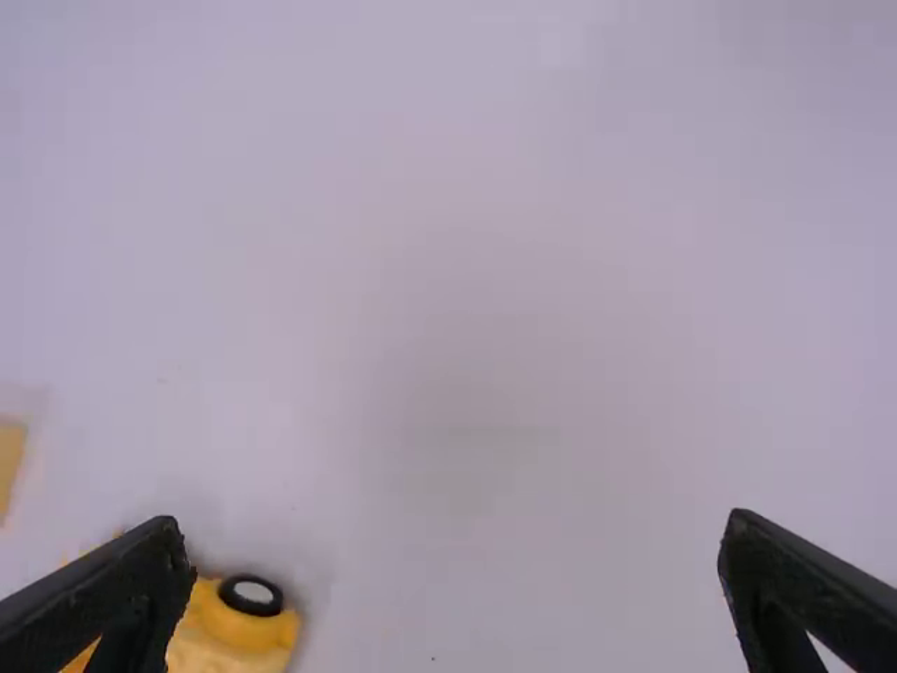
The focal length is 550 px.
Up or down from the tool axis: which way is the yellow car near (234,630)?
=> Down.
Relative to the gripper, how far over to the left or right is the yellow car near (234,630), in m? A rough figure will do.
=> Left 0.08 m.
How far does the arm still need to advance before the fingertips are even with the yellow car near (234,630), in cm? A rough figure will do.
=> 7 cm.
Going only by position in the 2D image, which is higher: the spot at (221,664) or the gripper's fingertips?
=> The gripper's fingertips.
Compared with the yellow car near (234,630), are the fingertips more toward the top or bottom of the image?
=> Top.
